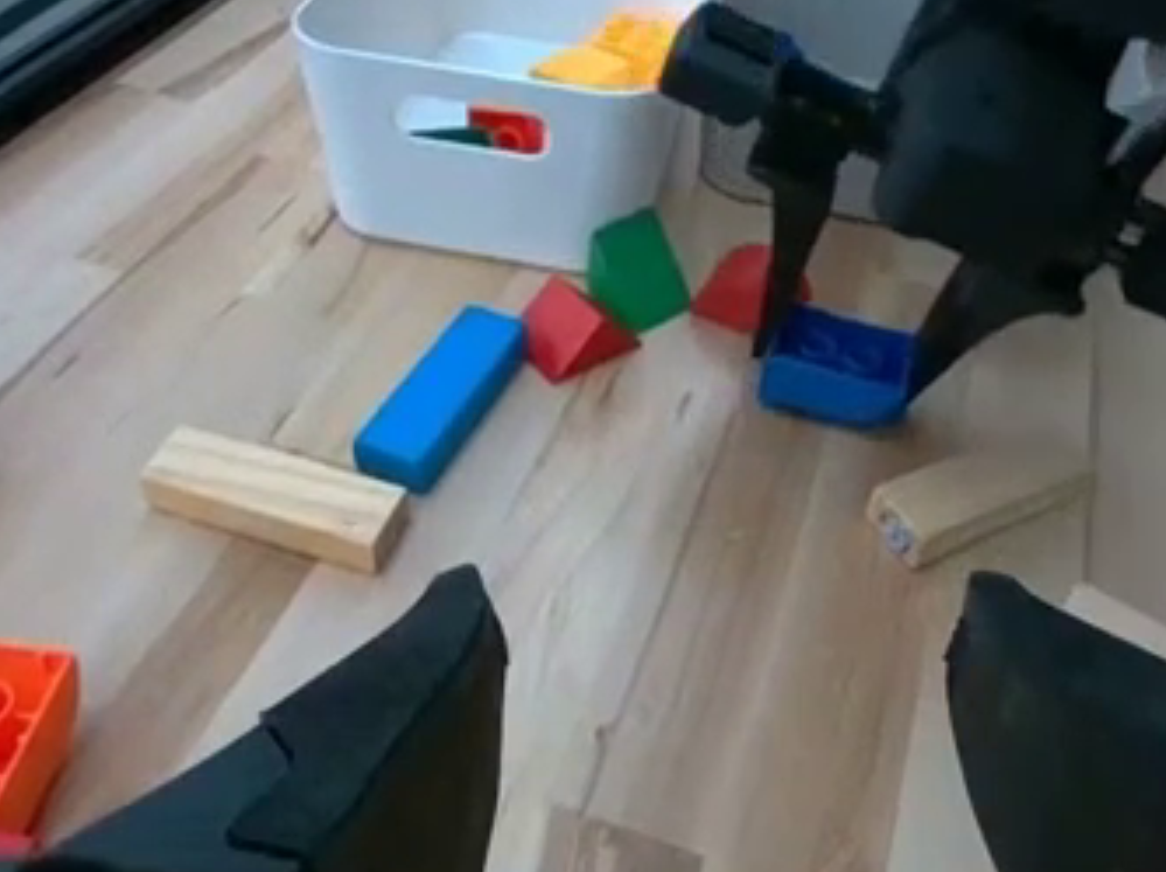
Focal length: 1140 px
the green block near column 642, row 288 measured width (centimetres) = 3.4
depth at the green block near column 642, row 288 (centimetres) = 41.9
